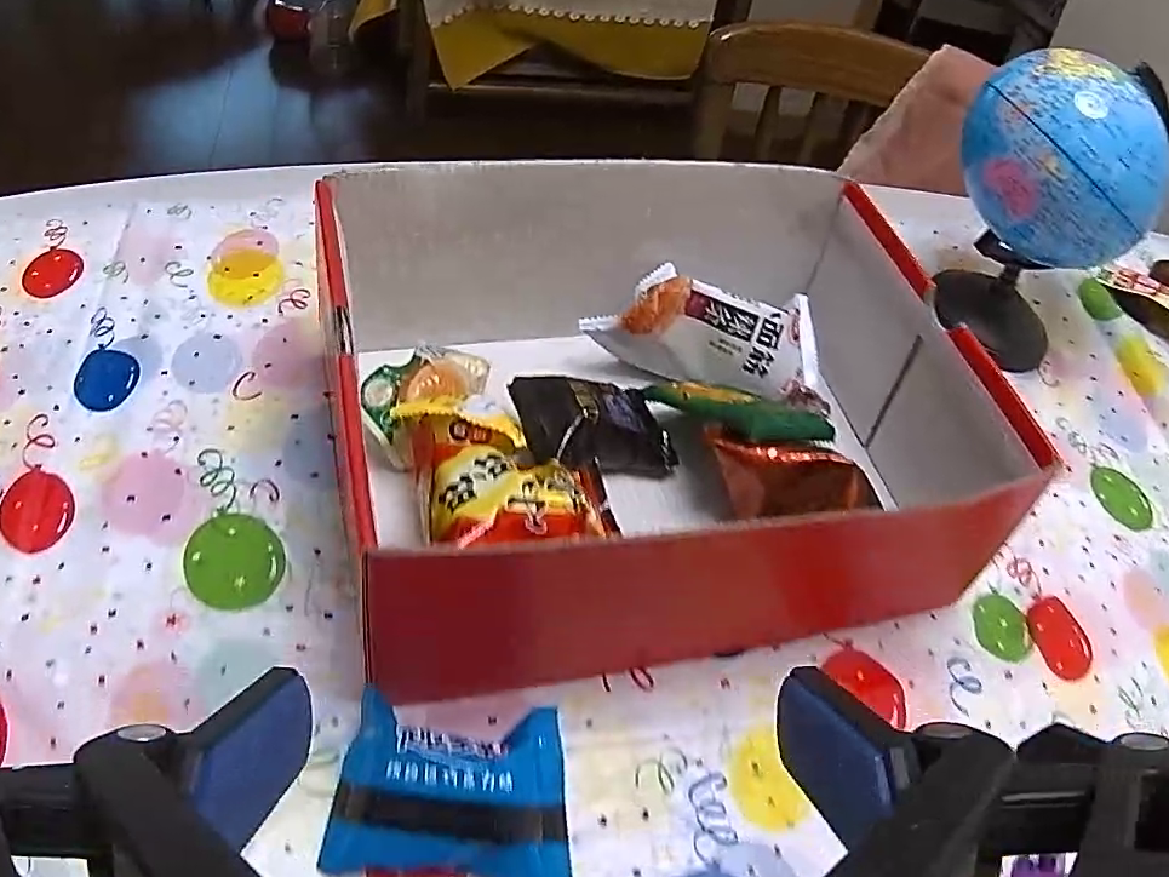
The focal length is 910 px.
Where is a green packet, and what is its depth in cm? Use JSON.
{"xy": [748, 411], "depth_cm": 39.6}
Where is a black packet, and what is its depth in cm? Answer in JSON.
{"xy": [590, 424], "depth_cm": 41.1}
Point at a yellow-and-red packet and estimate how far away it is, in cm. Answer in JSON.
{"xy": [505, 493], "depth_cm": 33.0}
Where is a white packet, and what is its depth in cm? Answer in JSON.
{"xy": [705, 332], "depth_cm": 45.0}
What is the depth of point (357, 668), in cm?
35.0
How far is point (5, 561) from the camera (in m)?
0.352
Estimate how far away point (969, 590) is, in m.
0.417
